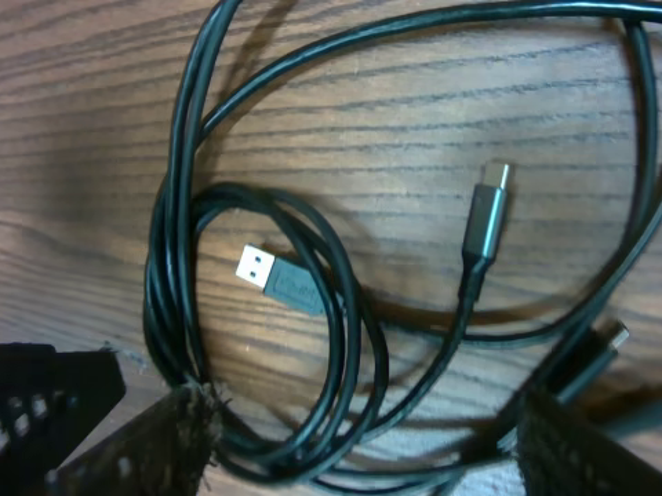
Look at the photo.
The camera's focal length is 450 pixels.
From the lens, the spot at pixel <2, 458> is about 115 millimeters away.
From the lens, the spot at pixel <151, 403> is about 211 millimeters away.
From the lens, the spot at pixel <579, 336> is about 135 millimeters away.
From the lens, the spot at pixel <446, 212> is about 148 millimeters away.
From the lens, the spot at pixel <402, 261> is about 156 millimeters away.
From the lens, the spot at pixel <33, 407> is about 123 millimeters away.
